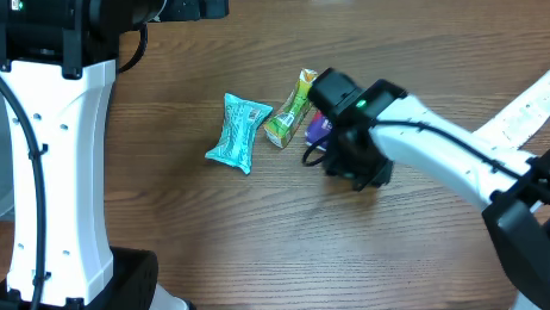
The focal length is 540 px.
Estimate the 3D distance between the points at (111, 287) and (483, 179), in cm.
32.4
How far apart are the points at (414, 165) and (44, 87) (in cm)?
36.8
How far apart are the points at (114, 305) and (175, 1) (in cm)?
27.4
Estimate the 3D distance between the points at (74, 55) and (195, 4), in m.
0.186
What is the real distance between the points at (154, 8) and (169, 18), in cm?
4.8
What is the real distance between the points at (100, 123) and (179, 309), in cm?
35.5
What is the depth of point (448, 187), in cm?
54.0
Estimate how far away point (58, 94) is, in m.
0.356
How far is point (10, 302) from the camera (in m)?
0.395
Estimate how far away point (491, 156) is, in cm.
49.4
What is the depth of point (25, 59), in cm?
35.2
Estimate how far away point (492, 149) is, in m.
0.501
